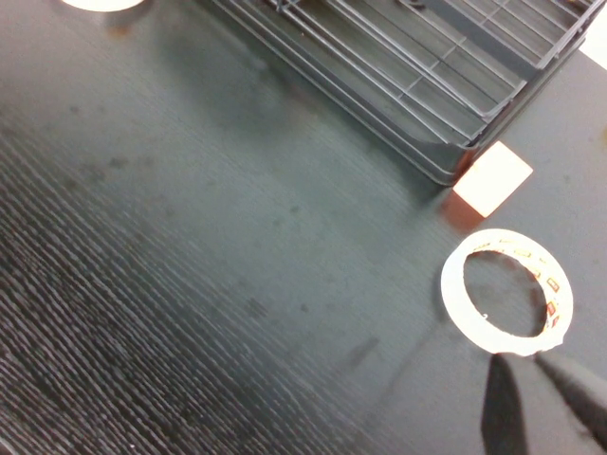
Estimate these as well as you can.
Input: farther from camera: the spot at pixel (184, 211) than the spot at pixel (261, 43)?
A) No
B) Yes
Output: A) No
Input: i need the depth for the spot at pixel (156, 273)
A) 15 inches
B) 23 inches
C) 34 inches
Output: A) 15 inches
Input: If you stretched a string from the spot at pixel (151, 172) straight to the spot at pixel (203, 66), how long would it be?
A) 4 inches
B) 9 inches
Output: A) 4 inches
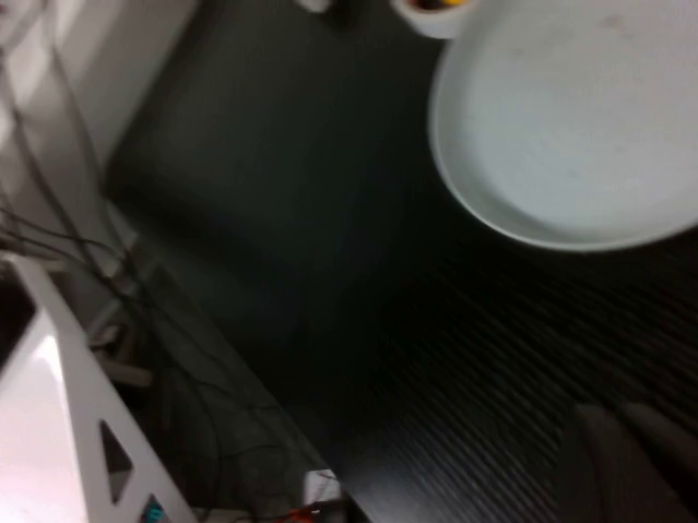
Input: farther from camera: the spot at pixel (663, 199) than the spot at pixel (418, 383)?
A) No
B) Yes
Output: A) No
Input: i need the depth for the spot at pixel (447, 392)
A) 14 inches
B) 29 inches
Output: A) 14 inches
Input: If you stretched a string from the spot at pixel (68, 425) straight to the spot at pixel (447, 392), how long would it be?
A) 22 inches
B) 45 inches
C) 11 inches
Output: C) 11 inches
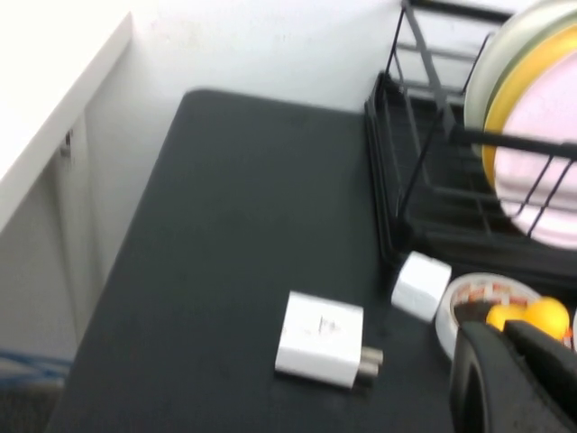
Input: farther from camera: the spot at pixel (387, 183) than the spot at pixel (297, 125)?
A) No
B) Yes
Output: A) No
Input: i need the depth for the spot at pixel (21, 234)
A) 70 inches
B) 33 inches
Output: B) 33 inches
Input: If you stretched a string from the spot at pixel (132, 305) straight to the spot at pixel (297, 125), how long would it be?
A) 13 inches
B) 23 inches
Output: A) 13 inches
